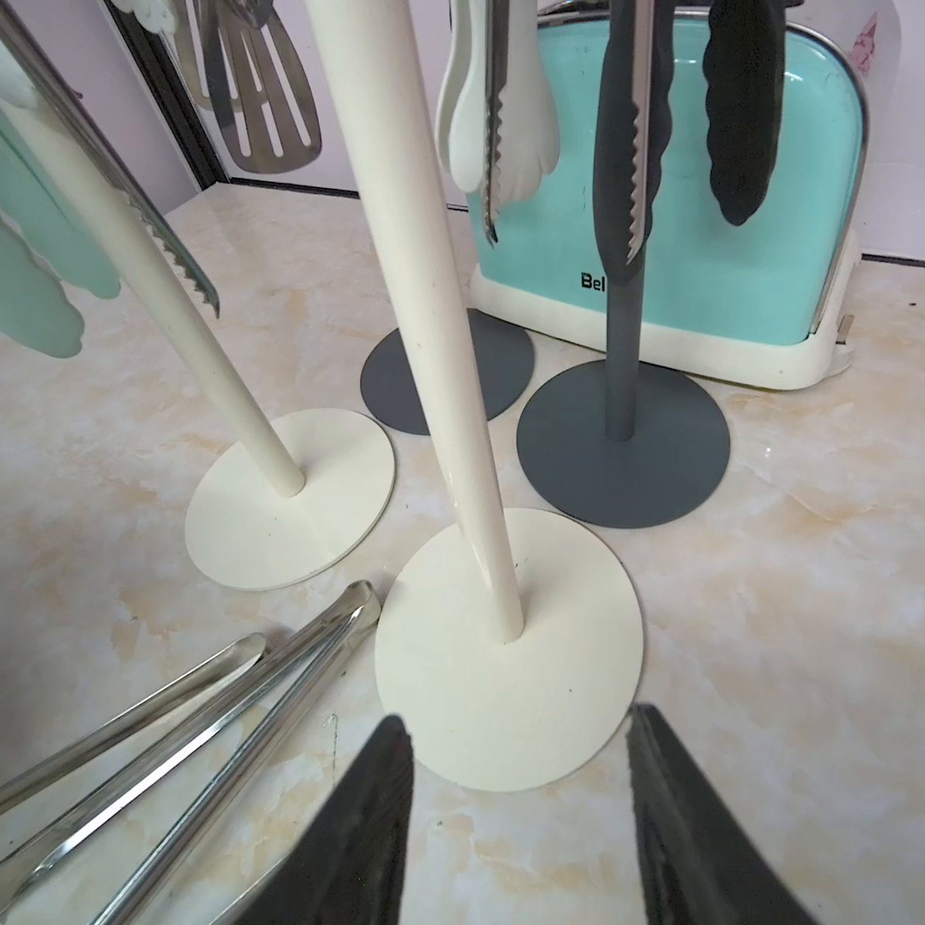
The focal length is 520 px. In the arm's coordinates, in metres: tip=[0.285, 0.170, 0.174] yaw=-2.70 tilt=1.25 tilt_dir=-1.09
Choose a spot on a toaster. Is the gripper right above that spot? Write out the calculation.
Toaster: pixel (759, 240)
Spot straight below the gripper: (567, 884)
Gap right in the image ≈ 0.128 m
Gap up in the image ≈ 0.250 m
Image right, in the arm's axes = (cos(yaw), sin(yaw)) = (cos(-2.70), sin(-2.70)) = (-0.904, -0.427)
Image up, in the arm's axes = (-sin(yaw), cos(yaw)) = (0.427, -0.904)
Move = gap right * image right + gap up * image up = 0.128 * (-0.904, -0.427) + 0.250 * (0.427, -0.904) = (-0.009, -0.281) m
New position = tip + move = (0.285, 0.170) + (-0.009, -0.281) = (0.276, -0.111) m
Distance to move = sqrt((-0.009)^2 + (-0.281)^2) = 0.281 m
Lined up (within 0.02 m)? 0.281 >= 0.02, so no
